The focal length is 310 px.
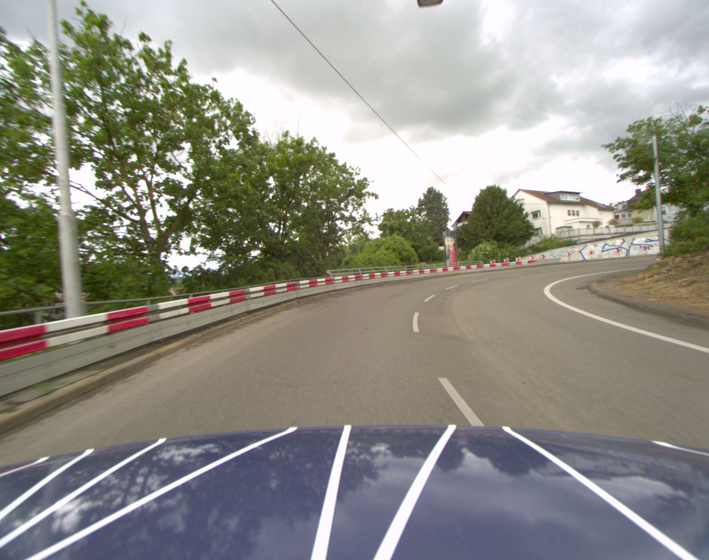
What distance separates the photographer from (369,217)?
942 inches

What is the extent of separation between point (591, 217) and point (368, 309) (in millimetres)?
54689

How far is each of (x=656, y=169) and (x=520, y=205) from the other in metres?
33.3

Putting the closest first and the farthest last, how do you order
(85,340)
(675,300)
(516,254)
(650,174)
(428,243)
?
(85,340) → (675,300) → (650,174) → (516,254) → (428,243)

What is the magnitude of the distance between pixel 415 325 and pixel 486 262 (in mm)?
37245

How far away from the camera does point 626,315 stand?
32.5 ft

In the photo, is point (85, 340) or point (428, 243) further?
point (428, 243)

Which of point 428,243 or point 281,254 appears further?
point 428,243

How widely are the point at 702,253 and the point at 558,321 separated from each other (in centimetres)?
1424

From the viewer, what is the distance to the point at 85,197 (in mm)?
7943

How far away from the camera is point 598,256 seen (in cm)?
4248

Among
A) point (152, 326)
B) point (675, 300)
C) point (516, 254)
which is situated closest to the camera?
point (152, 326)

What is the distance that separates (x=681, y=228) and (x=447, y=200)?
53318 millimetres

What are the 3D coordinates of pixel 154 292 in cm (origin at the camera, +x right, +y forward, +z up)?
(-778, 1183, -48)

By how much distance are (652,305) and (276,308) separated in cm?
1323

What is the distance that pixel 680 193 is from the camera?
2019cm

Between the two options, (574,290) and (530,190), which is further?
(530,190)

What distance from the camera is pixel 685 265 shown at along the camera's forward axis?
16.1m

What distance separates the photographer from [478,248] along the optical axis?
4335cm

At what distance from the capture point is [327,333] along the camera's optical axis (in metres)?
7.76

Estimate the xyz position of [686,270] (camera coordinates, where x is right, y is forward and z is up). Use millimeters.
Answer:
(14255, 13598, 418)

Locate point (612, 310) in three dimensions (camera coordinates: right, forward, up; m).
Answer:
(8.89, 10.90, -1.04)

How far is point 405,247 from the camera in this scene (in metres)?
37.3
